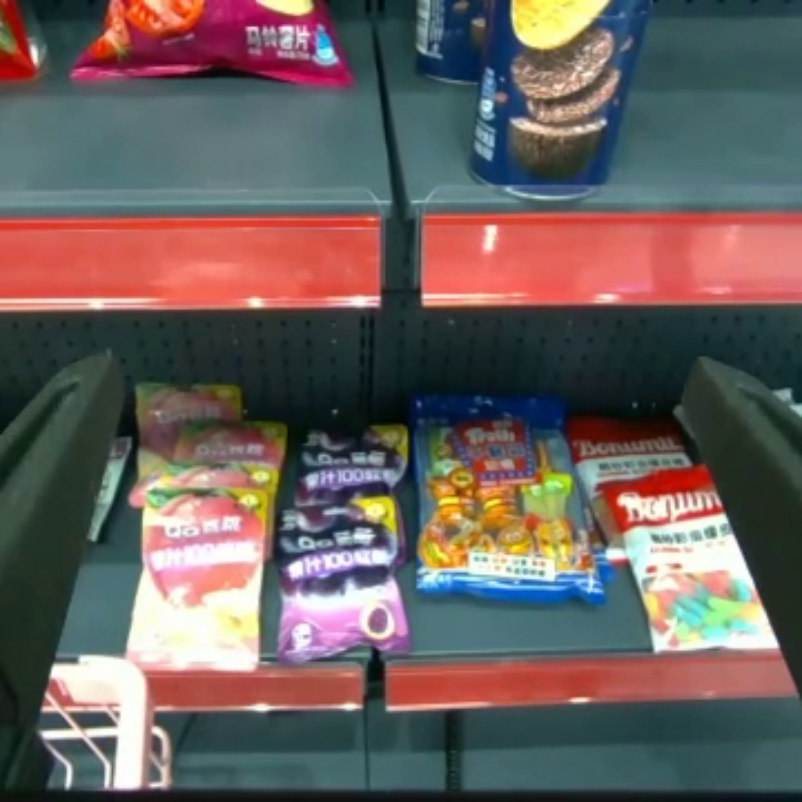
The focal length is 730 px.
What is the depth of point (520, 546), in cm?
63.8
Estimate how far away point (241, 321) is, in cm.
70.7
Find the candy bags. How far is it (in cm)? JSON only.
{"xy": [335, 555], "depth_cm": 65.1}
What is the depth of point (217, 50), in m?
0.43
